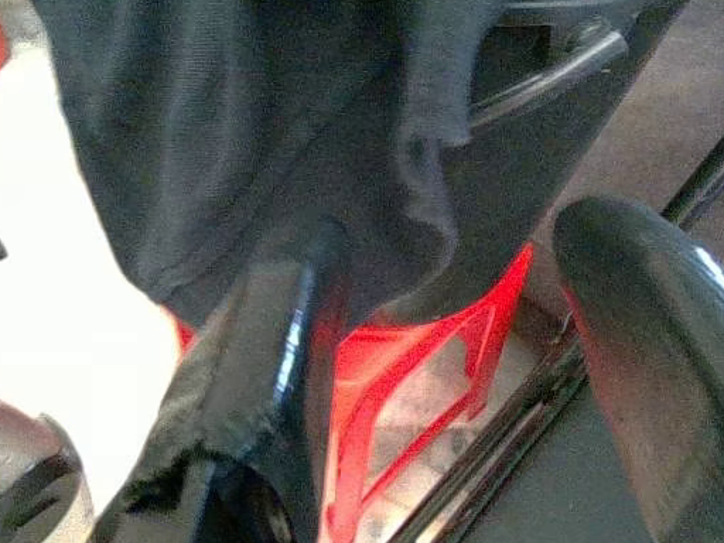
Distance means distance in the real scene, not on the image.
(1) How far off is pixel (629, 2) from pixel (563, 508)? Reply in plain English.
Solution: Just about 36.6 cm.
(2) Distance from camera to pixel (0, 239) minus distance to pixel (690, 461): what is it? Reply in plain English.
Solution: Looks like 95.6 cm.
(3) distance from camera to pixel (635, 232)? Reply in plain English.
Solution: I'd estimate 7.8 cm.
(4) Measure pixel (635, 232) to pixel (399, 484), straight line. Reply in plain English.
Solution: ~77.2 cm
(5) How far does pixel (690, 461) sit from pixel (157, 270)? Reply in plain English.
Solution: I'd say 16.2 cm.
